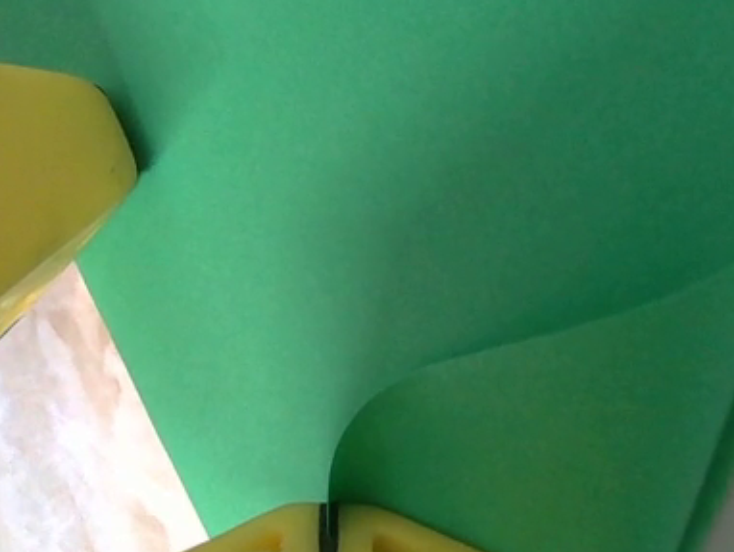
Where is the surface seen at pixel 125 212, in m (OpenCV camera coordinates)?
(-0.034, -0.009, 0.106)

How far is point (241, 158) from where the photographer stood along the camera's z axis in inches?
3.41

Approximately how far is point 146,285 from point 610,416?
0.223 feet

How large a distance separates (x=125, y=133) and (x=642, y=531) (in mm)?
77

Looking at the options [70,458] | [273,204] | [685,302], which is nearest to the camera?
[685,302]

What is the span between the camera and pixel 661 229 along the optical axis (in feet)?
0.192

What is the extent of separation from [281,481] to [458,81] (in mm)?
59

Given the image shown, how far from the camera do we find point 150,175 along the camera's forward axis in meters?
0.099

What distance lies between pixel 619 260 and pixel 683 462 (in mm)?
17

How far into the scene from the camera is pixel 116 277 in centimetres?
11.2

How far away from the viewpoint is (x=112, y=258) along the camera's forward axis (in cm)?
11.2

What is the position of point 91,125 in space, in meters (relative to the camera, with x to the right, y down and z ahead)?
(-0.034, -0.018, 0.091)

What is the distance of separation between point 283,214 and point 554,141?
34 mm

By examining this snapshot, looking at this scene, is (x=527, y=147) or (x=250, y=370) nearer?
(x=527, y=147)

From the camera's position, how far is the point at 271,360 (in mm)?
94

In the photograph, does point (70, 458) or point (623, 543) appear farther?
point (70, 458)

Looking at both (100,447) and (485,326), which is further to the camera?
(100,447)

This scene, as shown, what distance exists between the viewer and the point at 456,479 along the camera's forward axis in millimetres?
78

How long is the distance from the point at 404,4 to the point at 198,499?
0.268 feet

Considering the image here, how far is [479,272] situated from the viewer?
7.0 cm

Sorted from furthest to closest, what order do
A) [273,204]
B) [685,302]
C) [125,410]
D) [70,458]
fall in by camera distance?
[70,458]
[125,410]
[273,204]
[685,302]

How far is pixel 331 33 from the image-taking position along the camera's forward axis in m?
0.074

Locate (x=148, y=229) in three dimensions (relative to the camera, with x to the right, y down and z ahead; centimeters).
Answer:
(-3.0, -0.6, 10.3)
